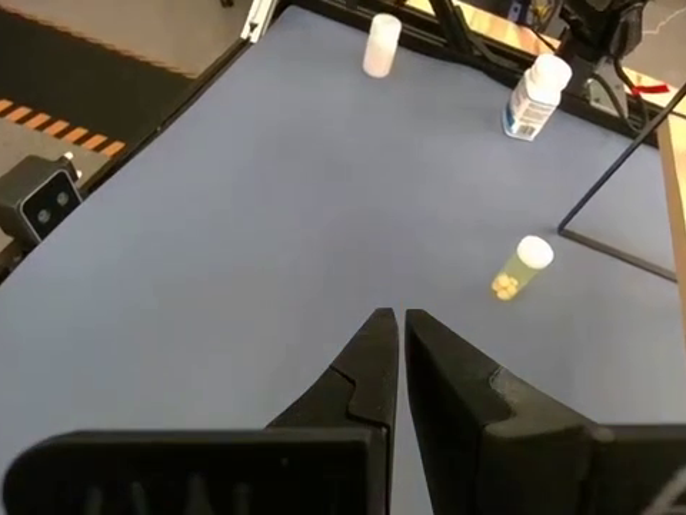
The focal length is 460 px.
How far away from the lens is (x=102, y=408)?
0.928 ft

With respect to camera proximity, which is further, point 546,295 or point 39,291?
point 546,295

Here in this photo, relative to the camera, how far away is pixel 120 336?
30.9 cm

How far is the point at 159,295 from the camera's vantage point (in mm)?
330

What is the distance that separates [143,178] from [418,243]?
23.5cm

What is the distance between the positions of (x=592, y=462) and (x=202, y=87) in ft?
1.636

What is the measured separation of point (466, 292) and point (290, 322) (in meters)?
0.148

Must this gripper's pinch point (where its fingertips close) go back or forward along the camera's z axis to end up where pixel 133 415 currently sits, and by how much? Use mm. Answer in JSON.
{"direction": "forward", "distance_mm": 175}

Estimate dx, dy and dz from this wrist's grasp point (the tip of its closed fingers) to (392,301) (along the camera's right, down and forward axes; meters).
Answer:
(0.023, 0.017, 0.256)

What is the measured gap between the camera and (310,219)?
0.395 meters

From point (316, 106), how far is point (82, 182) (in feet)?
0.753

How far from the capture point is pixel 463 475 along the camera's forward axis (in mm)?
65

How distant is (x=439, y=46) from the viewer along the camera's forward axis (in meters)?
0.571

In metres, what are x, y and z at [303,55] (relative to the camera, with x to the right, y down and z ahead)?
(-0.044, -0.232, 0.532)

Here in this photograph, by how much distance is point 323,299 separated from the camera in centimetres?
35.4

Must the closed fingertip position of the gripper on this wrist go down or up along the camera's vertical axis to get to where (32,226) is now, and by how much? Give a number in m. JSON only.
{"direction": "up", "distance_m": 0.038}

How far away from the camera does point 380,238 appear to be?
39.9 cm

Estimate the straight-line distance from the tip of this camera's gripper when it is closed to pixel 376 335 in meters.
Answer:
0.023

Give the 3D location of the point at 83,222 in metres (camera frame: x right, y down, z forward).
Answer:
(-0.191, -0.026, 0.350)

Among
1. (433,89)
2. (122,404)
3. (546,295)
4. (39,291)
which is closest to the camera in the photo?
(122,404)

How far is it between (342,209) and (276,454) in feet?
1.242

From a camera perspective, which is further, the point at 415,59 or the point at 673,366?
the point at 415,59

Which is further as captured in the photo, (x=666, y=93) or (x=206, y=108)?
(x=666, y=93)

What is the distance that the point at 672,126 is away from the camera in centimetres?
31.8

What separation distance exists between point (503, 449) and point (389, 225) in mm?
362

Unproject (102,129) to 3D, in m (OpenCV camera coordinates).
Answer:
(-0.778, -0.415, 1.531)

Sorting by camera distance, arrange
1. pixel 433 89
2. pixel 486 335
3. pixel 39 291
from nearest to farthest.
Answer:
pixel 39 291 < pixel 486 335 < pixel 433 89
